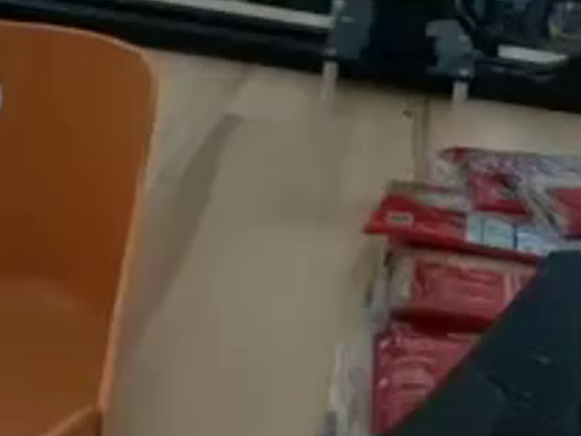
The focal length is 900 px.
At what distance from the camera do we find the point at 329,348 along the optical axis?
428mm

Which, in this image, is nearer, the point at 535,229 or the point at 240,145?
the point at 535,229

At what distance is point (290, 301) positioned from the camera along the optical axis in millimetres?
459

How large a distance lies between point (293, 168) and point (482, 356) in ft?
1.739

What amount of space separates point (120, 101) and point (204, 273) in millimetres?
109

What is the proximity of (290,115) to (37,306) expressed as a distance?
29.6 cm

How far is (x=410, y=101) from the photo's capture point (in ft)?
2.439

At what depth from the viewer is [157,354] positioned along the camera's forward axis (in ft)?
1.366

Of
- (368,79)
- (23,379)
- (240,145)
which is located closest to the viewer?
(23,379)

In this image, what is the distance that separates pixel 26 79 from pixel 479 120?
0.406 metres

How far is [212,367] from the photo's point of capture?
0.410 m

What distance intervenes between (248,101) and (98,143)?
11.76 inches

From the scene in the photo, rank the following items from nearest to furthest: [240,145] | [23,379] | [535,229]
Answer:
[23,379], [535,229], [240,145]

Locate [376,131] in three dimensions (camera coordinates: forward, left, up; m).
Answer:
(0.677, -0.065, 0.064)

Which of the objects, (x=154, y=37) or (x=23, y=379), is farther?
(x=154, y=37)

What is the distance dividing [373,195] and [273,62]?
261 mm

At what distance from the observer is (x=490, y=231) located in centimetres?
47.6

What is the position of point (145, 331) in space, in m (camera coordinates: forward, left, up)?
(0.430, 0.060, -0.049)

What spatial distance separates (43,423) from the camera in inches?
14.69

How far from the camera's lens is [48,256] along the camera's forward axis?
0.439 meters

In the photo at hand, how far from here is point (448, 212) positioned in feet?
1.625

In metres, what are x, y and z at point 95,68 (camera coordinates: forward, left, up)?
(0.404, 0.078, 0.064)

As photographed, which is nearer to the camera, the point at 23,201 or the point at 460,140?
the point at 23,201
